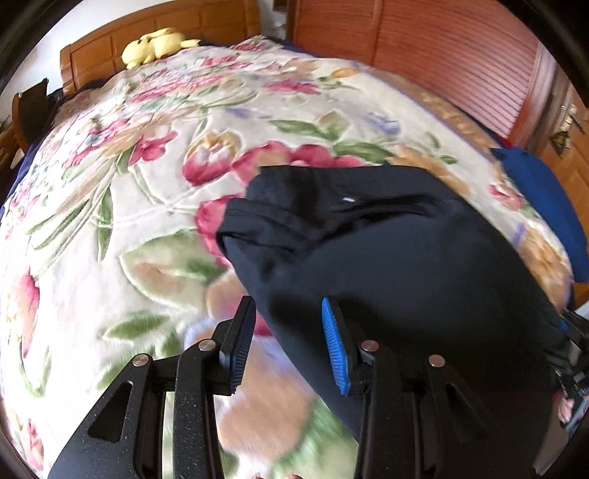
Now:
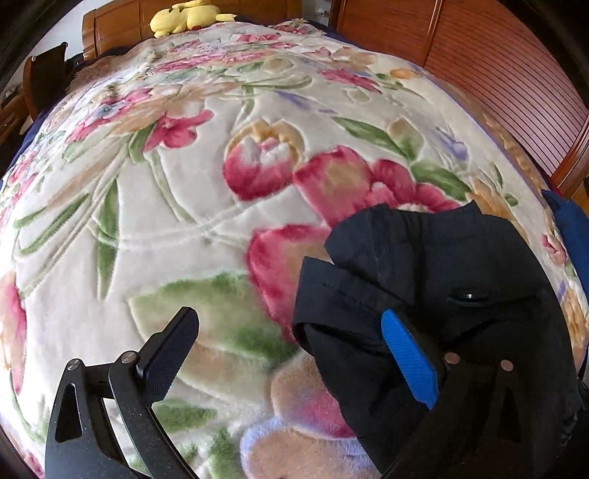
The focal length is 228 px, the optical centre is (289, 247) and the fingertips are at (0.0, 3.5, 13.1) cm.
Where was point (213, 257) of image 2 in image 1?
[174, 221]
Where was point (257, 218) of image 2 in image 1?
[204, 195]
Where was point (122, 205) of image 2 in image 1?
[115, 201]
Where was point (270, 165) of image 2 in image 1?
[214, 162]
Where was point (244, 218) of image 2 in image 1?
[195, 196]
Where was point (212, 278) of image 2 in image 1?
[173, 233]
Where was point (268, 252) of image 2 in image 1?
[209, 213]
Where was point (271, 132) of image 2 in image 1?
[217, 139]
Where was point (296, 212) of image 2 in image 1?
[230, 187]
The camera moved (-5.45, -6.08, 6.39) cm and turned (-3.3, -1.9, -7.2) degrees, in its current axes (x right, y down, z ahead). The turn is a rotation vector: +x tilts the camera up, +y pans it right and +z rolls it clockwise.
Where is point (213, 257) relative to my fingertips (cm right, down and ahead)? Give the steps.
In image 1: (174, 221)
Lens distortion: too large to triangulate
Estimated depth: about 15.4 cm
Right of the camera: about -5.3 cm
Down from the camera: about 0.7 cm
From the fingertips = (right, down, depth) - fingertips = (-5.3, 0.7, 15.4) - (0.0, 3.5, 13.1) = (-5.3, -2.8, 2.3) cm
Would closing now pinch that exact spot? no
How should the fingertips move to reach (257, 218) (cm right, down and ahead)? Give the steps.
In image 1: (204, 195)
Lens distortion: too large to triangulate
Estimated depth: about 17.3 cm
Right of the camera = (x - centre x) * depth / focal length = (257 - 289) * 17.3 / 228 = -2.4 cm
Down from the camera = (y - centre y) * depth / focal length = (218 - 247) * 17.3 / 228 = -2.2 cm
From the fingertips = (right, down, depth) - fingertips = (-2.4, -2.2, 17.3) - (0.0, 3.5, 13.1) = (-2.4, -5.7, 4.2) cm
Would closing now pinch that exact spot? no
